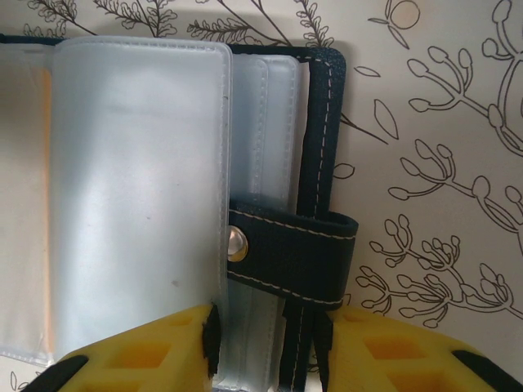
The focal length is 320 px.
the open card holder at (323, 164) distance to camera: 8 cm
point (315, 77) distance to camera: 8 cm
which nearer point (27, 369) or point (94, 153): point (94, 153)
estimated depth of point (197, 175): 8 cm
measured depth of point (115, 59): 8 cm
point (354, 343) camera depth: 7 cm
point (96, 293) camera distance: 9 cm
